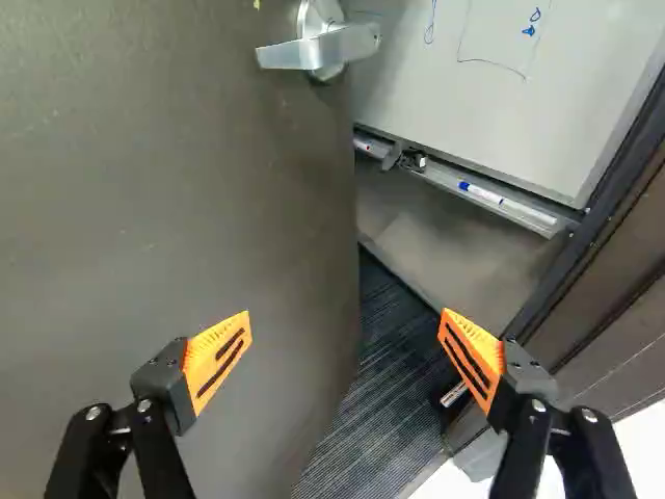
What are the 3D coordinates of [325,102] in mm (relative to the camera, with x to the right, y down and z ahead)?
(-21, -208, 327)

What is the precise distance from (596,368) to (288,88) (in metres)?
0.485

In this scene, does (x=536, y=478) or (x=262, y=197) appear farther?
(x=262, y=197)

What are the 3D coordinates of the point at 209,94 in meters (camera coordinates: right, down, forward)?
(-0.111, -0.139, 0.207)

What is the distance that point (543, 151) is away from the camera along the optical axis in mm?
512

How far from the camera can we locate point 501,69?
0.510 meters

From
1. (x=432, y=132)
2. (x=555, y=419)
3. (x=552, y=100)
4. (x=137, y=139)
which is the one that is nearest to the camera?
(x=555, y=419)

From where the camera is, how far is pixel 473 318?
1.067 metres

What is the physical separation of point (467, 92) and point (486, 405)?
70.1 cm

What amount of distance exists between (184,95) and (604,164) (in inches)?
25.96

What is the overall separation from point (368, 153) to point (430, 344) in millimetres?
821

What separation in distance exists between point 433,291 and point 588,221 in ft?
2.512

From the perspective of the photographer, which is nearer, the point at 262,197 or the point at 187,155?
the point at 187,155

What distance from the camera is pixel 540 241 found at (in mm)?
719

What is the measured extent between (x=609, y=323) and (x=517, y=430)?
27.9 cm

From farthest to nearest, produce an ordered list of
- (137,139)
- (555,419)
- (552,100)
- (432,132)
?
(432,132)
(552,100)
(137,139)
(555,419)

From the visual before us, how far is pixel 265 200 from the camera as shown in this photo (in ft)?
0.970

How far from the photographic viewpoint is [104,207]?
0.173 metres

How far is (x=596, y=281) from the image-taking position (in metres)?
0.262

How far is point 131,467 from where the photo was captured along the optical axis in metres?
0.273

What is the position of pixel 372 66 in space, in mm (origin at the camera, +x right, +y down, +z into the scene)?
(100, -626, 797)

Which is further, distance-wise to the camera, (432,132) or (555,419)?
(432,132)

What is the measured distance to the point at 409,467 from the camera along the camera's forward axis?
775mm
